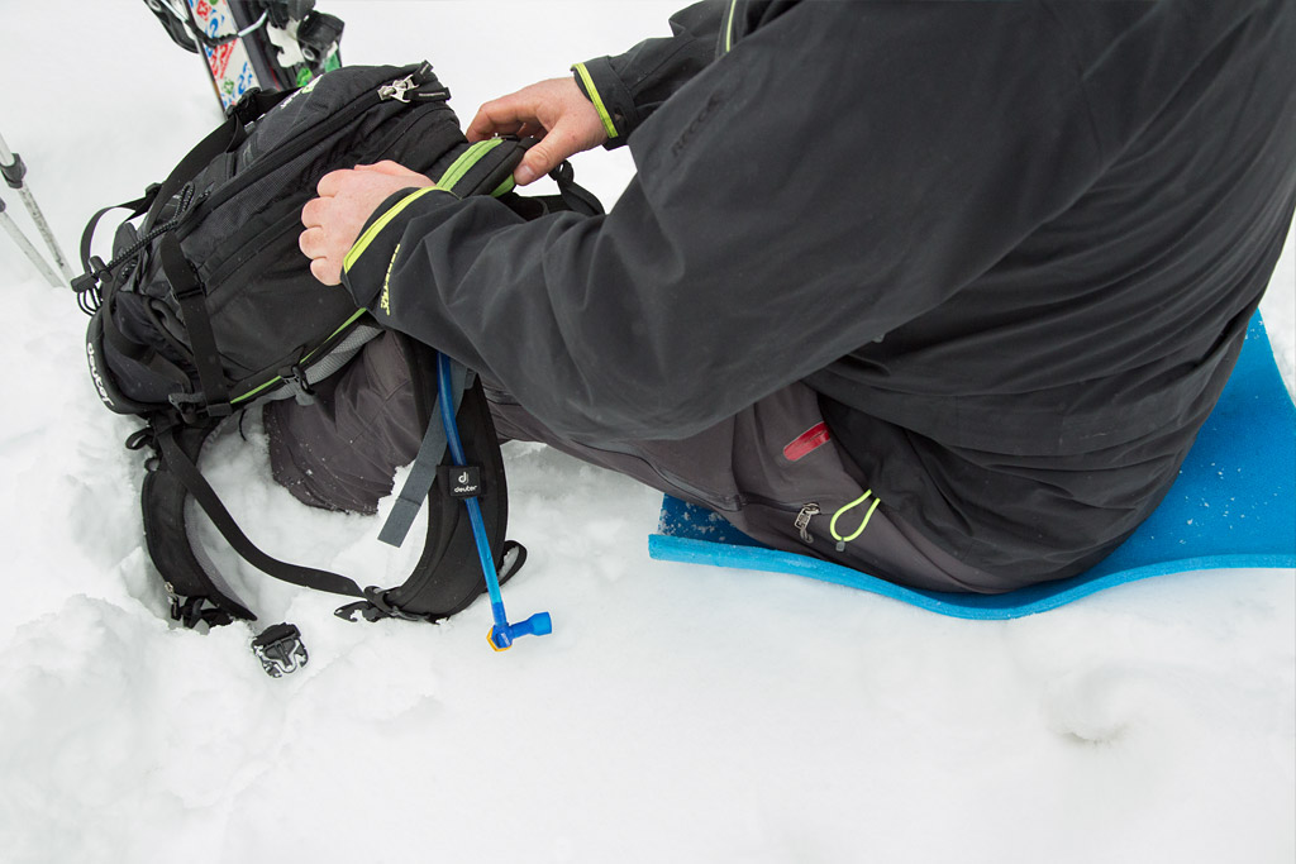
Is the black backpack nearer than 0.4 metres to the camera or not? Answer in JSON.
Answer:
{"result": false}
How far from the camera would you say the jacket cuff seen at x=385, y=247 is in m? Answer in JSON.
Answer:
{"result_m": 0.743}
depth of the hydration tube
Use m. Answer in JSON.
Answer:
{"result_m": 0.898}
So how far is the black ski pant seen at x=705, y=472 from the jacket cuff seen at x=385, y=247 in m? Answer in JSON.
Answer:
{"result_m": 0.310}
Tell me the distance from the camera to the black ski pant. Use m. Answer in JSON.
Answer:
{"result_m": 0.856}
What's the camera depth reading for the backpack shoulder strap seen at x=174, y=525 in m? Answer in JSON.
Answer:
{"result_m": 0.976}
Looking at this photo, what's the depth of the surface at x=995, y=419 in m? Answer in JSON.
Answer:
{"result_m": 0.743}
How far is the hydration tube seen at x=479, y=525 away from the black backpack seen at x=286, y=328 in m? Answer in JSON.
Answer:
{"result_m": 0.238}
